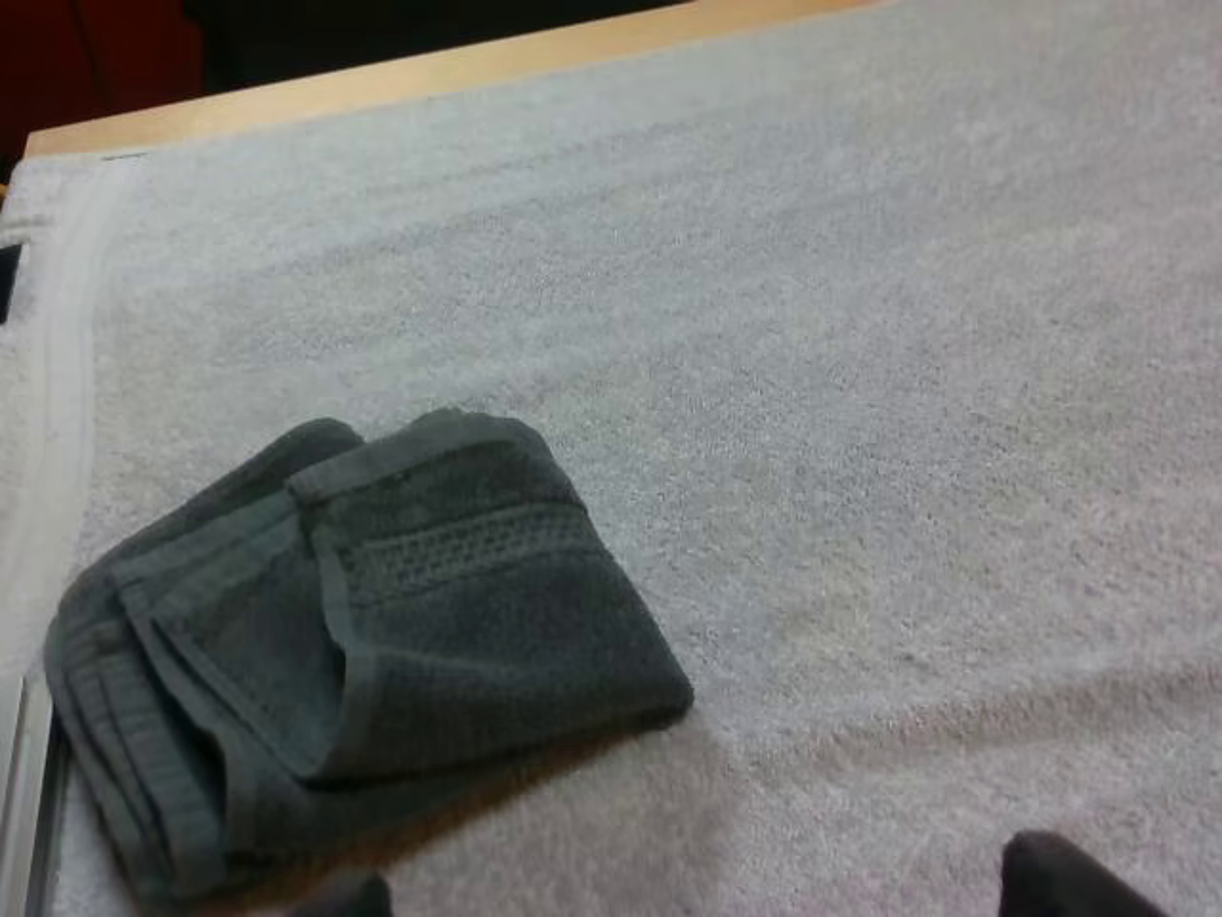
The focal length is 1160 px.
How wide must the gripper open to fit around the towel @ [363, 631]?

0.200m

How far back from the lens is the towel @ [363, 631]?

0.405m

